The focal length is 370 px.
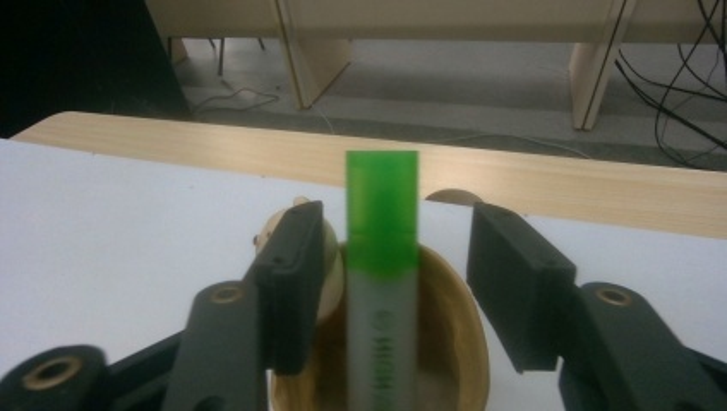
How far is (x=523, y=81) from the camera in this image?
1770mm

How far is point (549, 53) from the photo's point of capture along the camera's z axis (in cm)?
195.1

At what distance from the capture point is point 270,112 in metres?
1.78

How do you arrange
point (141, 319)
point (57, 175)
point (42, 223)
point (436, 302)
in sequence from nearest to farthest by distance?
point (436, 302) < point (141, 319) < point (42, 223) < point (57, 175)

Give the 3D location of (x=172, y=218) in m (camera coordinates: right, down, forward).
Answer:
(-0.146, 0.010, 0.284)

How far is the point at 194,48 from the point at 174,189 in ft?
8.49

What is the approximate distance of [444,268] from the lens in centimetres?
12.2

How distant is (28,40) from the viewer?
918 mm

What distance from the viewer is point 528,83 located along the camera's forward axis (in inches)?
69.14

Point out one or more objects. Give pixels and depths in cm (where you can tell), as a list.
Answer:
- green marker (383, 283): 9.4 cm
- wooden cup (460, 341)

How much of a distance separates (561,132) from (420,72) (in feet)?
2.58

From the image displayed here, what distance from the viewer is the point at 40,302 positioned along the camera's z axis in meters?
0.24

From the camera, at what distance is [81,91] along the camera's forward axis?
1.05 metres

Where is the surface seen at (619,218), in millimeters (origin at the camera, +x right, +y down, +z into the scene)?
(184, 10, 265)

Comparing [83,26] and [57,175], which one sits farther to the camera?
[83,26]

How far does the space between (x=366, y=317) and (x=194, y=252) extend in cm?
19.9

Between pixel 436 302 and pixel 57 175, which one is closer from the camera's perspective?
pixel 436 302

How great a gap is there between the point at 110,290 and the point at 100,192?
0.393ft
